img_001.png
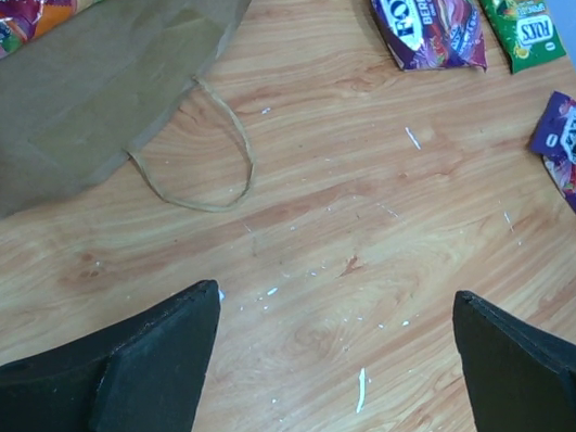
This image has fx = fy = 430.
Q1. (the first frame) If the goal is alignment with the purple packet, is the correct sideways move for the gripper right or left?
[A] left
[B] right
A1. B

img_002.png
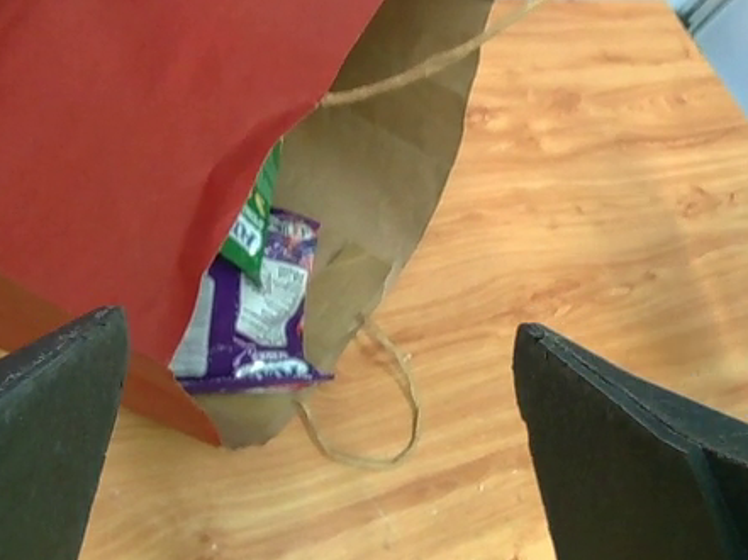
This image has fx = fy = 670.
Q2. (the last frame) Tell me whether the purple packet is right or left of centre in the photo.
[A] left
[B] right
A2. A

